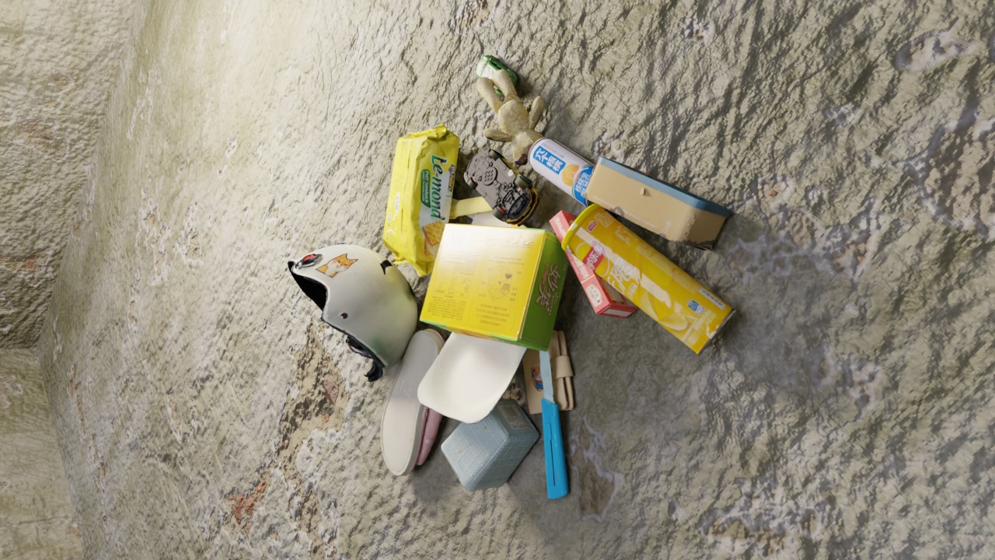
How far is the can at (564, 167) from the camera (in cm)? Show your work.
Edges: (531, 146), (588, 184)
Actual span ≈ 9.6 cm
Span in pixels = √((588 - 531)² + (184 - 146)²) = 69 px
Focal length ≈ 710 px
Distance from the camera = focal length · actual span / span in pixels = 710 · 9.6 / 69 = 98.8 cm
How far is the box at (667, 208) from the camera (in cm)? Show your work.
Edges: (590, 178), (720, 232)
Actual span ≈ 17.4 cm
Span in pixels = √((720 - 590)² + (232 - 178)²) = 141 px
Distance from the camera = focal length · actual span / span in pixels = 710 · 17.4 / 141 = 87.6 cm
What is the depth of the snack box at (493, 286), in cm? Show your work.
Edges: (433, 267), (562, 294)
Actual span ≈ 18.9 cm
Span in pixels = √((562 - 433)² + (294 - 267)²) = 132 px
Distance from the camera = focal length · actual span / span in pixels = 710 · 18.9 / 132 = 101.7 cm
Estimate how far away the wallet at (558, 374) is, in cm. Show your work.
Edges: (554, 331), (561, 411)
Actual span ≈ 11.6 cm
Span in pixels = √((561 - 554)² + (411 - 331)²) = 80 px
Distance from the camera = focal length · actual span / span in pixels = 710 · 11.6 / 80 = 103.0 cm
